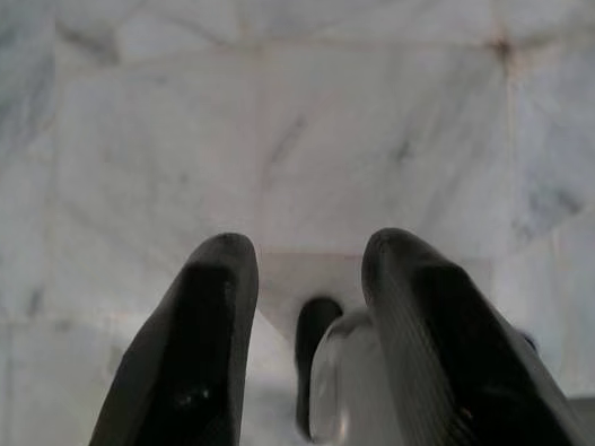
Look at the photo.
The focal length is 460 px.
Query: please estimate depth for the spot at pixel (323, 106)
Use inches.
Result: The depth is 27.8 in.
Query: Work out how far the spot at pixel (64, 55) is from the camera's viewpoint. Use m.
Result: The spot at pixel (64, 55) sits about 0.738 m away.
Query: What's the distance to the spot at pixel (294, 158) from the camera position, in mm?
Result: Its depth is about 701 mm.
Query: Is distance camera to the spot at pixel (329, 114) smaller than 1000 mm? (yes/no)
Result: Yes.
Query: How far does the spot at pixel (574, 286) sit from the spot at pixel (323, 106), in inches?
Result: Just about 18.0 in.
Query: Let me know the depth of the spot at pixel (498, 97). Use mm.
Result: Roughly 713 mm.
